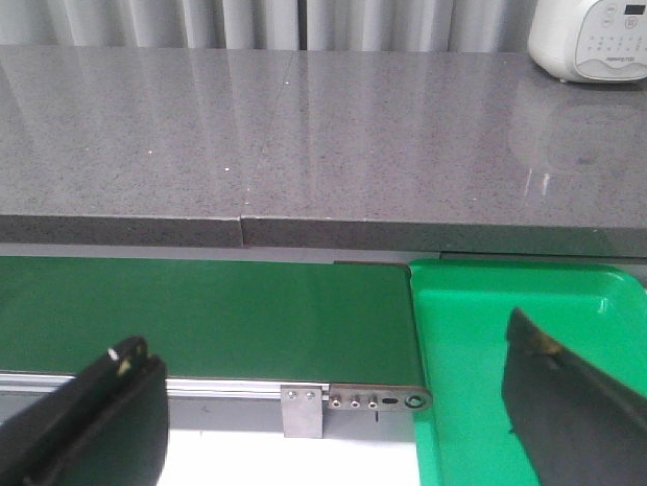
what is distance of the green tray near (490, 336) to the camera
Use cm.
54.8
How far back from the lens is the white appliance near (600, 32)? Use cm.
79.5
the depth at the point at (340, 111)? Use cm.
79.8
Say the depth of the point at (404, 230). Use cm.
55.9
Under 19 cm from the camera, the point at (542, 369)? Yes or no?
yes
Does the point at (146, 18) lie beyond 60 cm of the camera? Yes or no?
yes
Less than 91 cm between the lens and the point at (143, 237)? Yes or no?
yes
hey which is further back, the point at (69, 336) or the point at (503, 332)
point at (503, 332)
